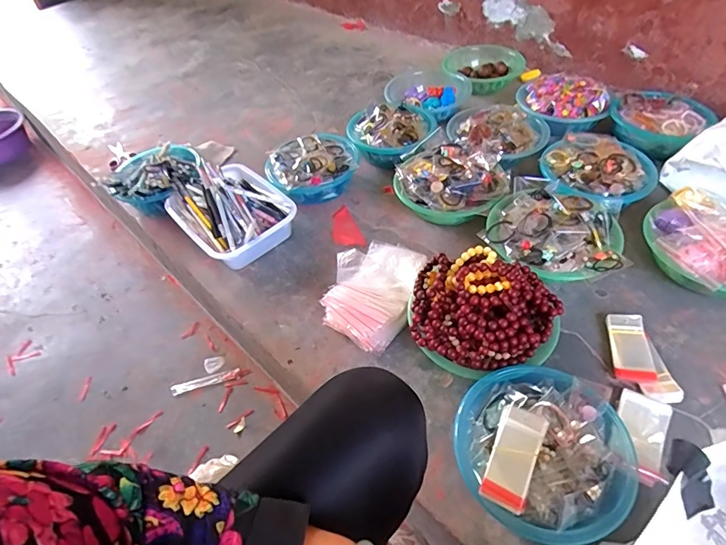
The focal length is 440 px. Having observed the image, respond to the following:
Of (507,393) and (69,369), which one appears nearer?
(507,393)

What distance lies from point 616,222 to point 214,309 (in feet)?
2.69

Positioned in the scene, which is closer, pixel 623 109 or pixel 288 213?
pixel 288 213

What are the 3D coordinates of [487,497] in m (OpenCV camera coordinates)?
(0.156, 0.282, 0.548)

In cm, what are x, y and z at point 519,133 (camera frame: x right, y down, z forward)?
(37.9, -33.5, 106.0)

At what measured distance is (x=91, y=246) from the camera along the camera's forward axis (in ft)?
4.42

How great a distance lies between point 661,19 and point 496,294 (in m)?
0.94

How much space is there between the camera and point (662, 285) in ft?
2.70

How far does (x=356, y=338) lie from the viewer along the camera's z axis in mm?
768

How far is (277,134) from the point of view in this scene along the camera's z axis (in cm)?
134.1

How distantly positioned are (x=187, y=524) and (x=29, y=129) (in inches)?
82.89

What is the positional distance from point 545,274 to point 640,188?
297 millimetres

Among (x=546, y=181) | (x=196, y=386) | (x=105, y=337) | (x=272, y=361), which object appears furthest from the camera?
(x=105, y=337)

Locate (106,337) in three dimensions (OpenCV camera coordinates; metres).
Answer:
(-0.660, 0.166, 1.126)

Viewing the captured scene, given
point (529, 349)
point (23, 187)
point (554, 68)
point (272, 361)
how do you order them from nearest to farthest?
point (529, 349)
point (272, 361)
point (554, 68)
point (23, 187)

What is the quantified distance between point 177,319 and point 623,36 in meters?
1.39

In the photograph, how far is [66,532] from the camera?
0.25 m

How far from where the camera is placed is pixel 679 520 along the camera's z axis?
421 millimetres

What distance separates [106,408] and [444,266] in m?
0.82

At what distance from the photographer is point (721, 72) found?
1.06 metres

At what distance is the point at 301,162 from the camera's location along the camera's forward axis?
102.0 centimetres

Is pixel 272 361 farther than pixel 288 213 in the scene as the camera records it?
No

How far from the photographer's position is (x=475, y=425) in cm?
63.2
